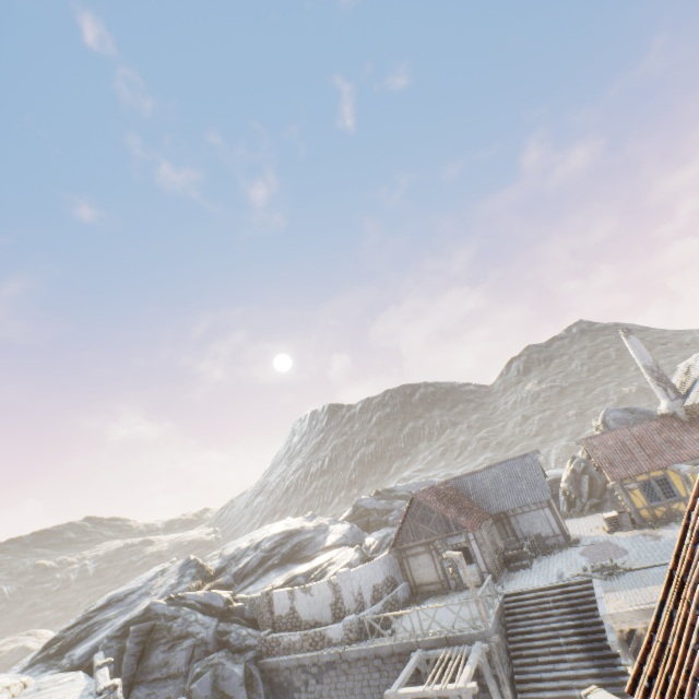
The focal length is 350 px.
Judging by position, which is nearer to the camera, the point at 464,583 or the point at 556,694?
the point at 556,694

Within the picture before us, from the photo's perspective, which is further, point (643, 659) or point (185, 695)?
point (185, 695)

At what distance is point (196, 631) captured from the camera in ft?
67.7

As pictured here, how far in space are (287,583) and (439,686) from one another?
1707 cm

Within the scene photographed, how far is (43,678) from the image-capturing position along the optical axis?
19.8 m

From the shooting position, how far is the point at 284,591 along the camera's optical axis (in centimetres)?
2195

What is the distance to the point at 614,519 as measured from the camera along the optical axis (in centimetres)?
2348

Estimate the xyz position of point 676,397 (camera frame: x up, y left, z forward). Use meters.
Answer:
(-3.20, -22.05, 23.56)

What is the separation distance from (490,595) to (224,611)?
54.9 feet

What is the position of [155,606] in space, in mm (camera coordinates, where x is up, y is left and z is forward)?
(-16110, 12142, 21891)

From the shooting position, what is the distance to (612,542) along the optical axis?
2100 cm

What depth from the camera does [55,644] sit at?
25.8m

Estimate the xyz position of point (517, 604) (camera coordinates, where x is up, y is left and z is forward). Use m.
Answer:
(-12.87, -8.46, 17.64)

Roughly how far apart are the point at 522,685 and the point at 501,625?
2.14m

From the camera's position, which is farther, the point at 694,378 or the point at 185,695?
the point at 694,378

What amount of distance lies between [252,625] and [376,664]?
394 inches

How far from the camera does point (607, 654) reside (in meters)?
14.2

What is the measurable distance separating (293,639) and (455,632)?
9.78 m

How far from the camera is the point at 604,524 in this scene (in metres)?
25.2

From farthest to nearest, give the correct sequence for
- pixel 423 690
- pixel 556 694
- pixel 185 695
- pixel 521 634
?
pixel 185 695 > pixel 521 634 > pixel 556 694 > pixel 423 690

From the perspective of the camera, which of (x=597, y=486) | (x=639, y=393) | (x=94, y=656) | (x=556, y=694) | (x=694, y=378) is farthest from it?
(x=639, y=393)

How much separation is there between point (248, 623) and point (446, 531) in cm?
1434

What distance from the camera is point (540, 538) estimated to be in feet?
78.3
